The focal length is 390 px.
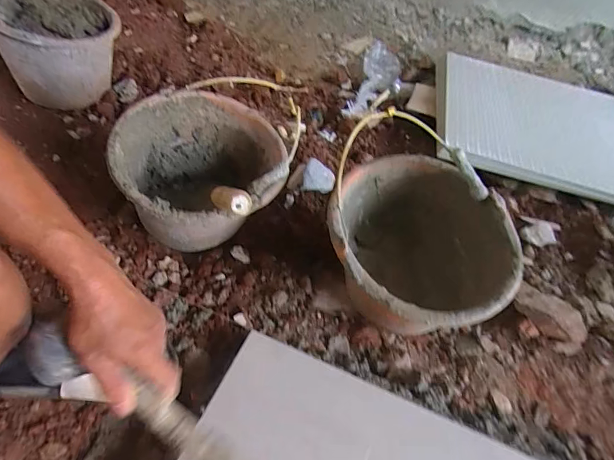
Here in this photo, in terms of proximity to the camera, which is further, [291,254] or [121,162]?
[291,254]

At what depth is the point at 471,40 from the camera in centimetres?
144.2

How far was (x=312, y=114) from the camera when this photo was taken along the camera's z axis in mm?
1130

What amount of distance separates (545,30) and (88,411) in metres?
1.727

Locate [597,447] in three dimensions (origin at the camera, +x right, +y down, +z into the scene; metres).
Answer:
(0.419, 0.314, 0.563)

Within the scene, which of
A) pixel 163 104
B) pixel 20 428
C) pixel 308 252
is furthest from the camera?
pixel 308 252

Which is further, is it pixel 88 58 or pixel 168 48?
pixel 168 48

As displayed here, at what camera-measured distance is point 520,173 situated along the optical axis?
871 millimetres

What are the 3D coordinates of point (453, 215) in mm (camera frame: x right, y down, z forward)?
(243, -23, 647)

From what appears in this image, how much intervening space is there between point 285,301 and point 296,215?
0.221 m

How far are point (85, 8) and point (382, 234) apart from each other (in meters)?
0.835

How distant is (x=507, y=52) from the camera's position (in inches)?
56.48

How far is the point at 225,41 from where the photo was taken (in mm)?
1280

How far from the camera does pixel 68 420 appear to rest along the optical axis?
1.688ft

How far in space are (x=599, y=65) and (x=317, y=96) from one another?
1.068m

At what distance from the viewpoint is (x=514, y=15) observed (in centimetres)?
139.9

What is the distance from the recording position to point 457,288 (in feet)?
2.091

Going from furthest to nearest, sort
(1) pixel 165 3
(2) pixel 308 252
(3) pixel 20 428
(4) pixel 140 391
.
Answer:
(1) pixel 165 3 > (2) pixel 308 252 > (3) pixel 20 428 > (4) pixel 140 391

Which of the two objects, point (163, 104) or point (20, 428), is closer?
point (20, 428)

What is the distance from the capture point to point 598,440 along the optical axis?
572mm

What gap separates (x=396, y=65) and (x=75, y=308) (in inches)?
48.37

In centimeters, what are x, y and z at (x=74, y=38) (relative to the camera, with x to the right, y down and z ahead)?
(-48.1, -39.7, 80.2)

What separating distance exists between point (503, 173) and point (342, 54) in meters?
0.748
